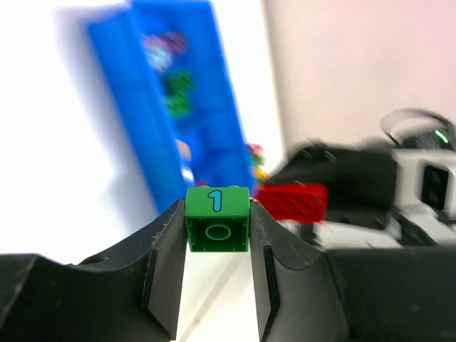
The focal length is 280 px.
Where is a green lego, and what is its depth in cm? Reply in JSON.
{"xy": [217, 211], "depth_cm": 13.0}
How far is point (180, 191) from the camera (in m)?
0.39
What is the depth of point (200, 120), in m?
0.53
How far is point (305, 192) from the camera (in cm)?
25.8
